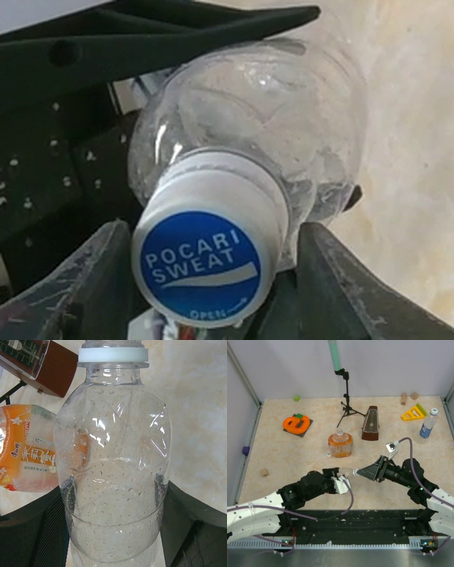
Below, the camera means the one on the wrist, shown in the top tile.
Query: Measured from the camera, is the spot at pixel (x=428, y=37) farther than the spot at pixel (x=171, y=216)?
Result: yes
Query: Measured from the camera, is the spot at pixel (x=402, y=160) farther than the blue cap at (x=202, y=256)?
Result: yes
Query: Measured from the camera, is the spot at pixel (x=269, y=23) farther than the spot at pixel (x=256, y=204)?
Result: yes
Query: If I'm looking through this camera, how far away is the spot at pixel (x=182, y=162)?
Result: 15.8 cm
